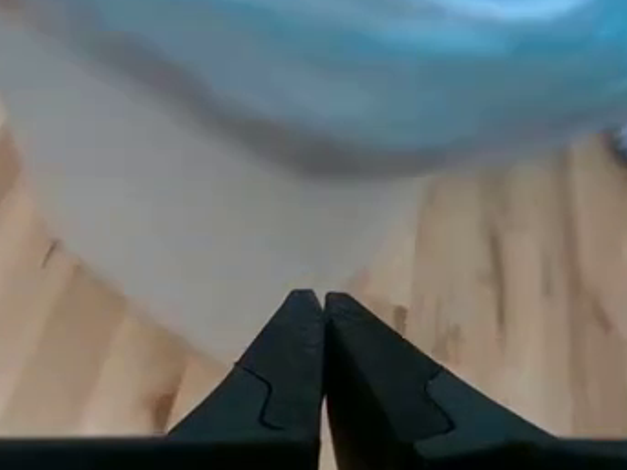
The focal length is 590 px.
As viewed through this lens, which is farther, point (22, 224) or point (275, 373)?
point (22, 224)

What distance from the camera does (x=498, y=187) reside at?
0.493 m

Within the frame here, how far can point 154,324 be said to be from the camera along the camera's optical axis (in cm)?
35.9

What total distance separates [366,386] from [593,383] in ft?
1.308

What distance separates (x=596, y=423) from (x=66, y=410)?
1.098ft

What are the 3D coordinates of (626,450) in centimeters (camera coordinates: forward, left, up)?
(3.7, -1.9, -1.3)

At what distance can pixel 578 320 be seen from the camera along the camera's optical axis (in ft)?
1.456

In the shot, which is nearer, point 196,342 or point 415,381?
point 415,381

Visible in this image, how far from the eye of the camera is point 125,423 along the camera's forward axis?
1.073 feet

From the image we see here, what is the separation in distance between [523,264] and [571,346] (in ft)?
0.220

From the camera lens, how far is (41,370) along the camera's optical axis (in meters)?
0.329

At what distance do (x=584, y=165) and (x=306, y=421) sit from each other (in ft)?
1.747

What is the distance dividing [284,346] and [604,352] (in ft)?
1.368

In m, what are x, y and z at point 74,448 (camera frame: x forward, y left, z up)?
(0.034, 0.014, -0.013)

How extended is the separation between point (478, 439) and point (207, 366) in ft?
1.025

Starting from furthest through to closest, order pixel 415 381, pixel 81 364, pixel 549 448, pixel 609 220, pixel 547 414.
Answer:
pixel 609 220 > pixel 547 414 > pixel 81 364 > pixel 415 381 > pixel 549 448

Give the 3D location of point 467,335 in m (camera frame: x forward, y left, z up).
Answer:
(0.413, -0.104, -0.068)

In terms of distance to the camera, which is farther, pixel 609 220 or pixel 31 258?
pixel 609 220

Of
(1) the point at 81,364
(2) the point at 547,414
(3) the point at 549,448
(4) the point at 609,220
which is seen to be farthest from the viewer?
(4) the point at 609,220

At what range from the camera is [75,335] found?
344mm

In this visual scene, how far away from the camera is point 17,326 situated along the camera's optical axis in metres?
0.337

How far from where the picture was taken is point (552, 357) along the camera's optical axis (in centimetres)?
42.2

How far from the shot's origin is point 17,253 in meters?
0.360
